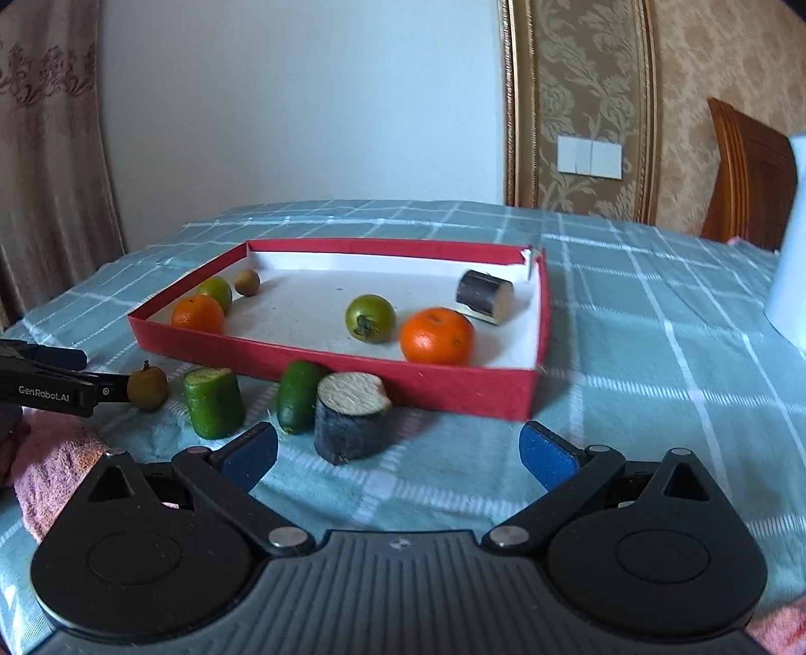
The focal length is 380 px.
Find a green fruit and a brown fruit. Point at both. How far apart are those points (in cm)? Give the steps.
Green fruit: pixel (297, 396), depth ≈ 18.7 cm
Brown fruit: pixel (147, 387), depth ≈ 20.4 cm
Offset in the image plane ≈ 11.1 cm
Depth offset = 20.4 - 18.7 = 1.7 cm
Total distance = √(offset in the image plane² + depth offset²) = √(11.1² + 1.7²) = 11.2 cm
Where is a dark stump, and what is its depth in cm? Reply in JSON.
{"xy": [350, 416], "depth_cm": 16.2}
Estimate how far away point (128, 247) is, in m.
1.060
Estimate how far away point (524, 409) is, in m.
0.186
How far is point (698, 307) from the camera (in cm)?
29.3
